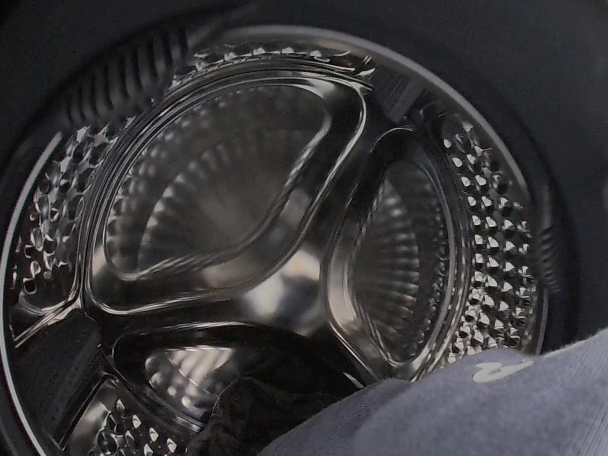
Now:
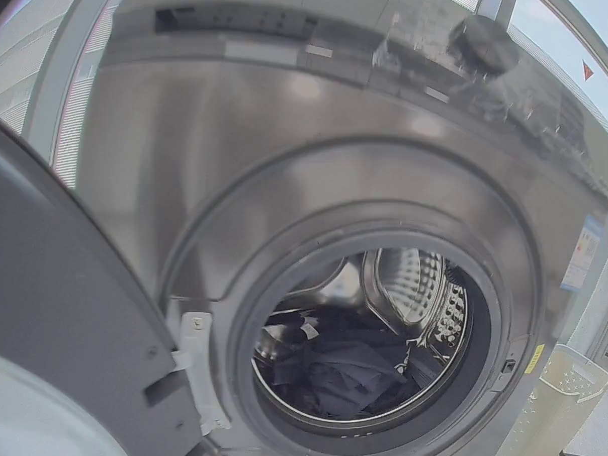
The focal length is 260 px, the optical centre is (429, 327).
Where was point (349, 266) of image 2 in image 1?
[305, 255]
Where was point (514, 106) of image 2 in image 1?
out of view
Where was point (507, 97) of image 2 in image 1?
out of view
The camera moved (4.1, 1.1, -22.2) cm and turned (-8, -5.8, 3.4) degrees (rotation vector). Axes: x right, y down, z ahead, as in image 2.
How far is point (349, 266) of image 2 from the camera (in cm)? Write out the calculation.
In image 1: (305, 255)
Lens distortion: too large to triangulate
Estimated depth ~ 48.2 cm
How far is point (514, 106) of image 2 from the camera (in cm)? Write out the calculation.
In image 1: out of view, so can't triangulate
Estimated depth ~ 18.2 cm
